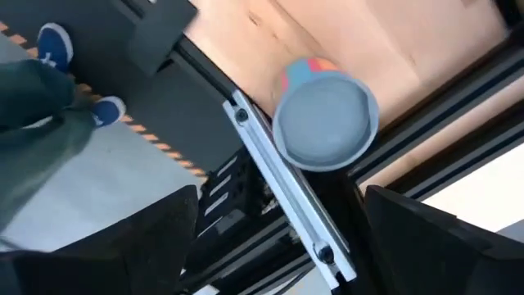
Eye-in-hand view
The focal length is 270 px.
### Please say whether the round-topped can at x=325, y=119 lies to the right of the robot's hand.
yes

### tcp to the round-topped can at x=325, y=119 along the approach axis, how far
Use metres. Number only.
0.063

